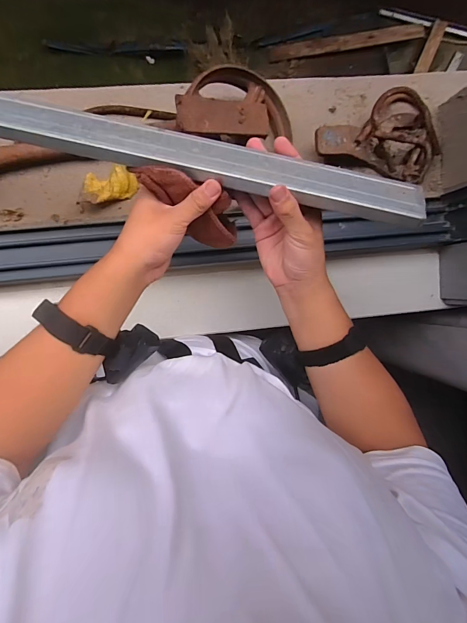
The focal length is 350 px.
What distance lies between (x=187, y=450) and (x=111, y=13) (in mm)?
2295

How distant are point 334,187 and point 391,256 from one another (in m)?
0.401

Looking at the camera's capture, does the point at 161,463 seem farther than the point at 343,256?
No

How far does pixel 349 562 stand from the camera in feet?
0.639

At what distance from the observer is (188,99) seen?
0.413m

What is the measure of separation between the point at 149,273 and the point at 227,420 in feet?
0.542

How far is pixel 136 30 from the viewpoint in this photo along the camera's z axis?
1775 mm

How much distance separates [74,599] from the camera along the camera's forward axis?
164 mm

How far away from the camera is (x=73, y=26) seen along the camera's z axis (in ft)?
5.851

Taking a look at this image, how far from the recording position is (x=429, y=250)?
2.018 ft

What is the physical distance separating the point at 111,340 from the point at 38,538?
188 mm

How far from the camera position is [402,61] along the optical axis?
6.495ft

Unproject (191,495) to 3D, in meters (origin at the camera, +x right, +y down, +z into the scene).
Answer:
(-0.027, 0.119, 0.222)

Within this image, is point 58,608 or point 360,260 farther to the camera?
point 360,260

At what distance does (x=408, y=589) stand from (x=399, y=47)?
2541 millimetres

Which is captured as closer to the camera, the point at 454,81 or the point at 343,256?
the point at 454,81

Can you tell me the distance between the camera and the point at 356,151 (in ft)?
1.821

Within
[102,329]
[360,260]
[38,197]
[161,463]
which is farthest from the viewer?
[360,260]

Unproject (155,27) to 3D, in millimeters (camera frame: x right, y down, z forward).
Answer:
(-396, -1445, 1758)

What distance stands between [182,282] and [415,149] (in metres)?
0.434

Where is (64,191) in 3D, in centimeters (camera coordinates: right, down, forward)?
(-26.7, -18.9, 53.8)

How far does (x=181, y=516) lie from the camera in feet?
0.679

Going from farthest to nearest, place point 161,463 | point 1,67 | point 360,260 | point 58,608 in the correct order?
point 1,67
point 360,260
point 161,463
point 58,608
